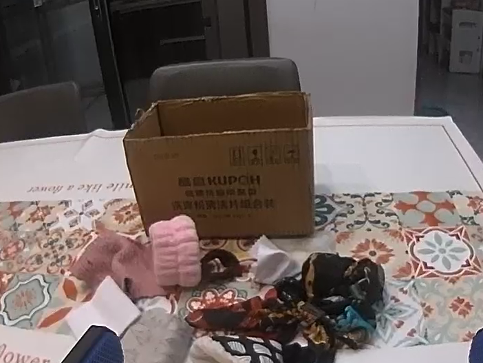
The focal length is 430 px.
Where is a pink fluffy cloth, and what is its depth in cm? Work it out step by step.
Location: (176, 251)
Endpoints: (170, 219), (180, 286)
Apparent size = √((180 - 170)² + (286 - 219)²) = 68 px
Physical size ≈ 7.8 cm
Distance = focal length · physical size / apparent size = 430 · 7.8 / 68 = 49.3 cm
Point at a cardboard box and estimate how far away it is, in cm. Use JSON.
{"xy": [229, 163], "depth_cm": 50.1}
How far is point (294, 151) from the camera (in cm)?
48.9
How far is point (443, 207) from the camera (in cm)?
60.5
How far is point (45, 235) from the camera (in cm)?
59.5
